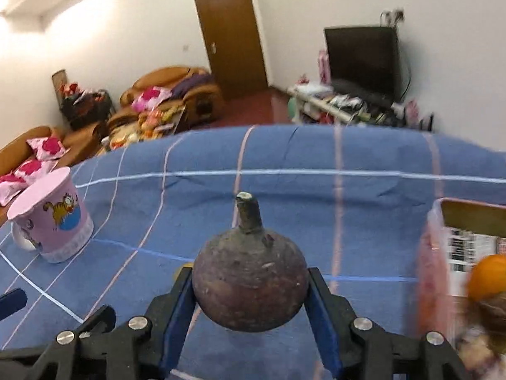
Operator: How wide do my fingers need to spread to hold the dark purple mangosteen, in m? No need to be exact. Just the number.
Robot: 0.05
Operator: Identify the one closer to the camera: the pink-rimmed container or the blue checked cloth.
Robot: pink-rimmed container
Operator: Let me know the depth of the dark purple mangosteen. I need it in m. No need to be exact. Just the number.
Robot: 0.09
